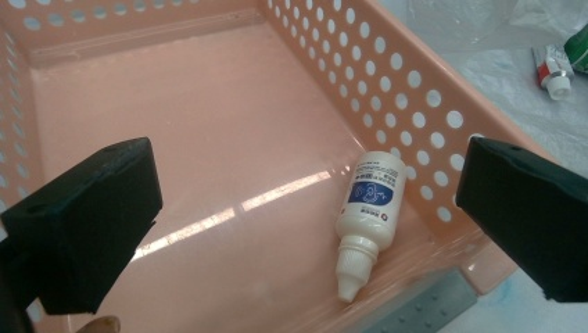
At which pixel can you see the pink perforated basket, and how far away, in inches?
(388, 83), 6.7 in
please estimate depth for point (287, 299)
Point (287, 299) sits 6.1 in from the camera.
how far away is the small white dropper bottle near (368, 208) from point (75, 115)
distance from point (75, 115) to the small white dropper bottle near (368, 208) is roughly 7.9 in
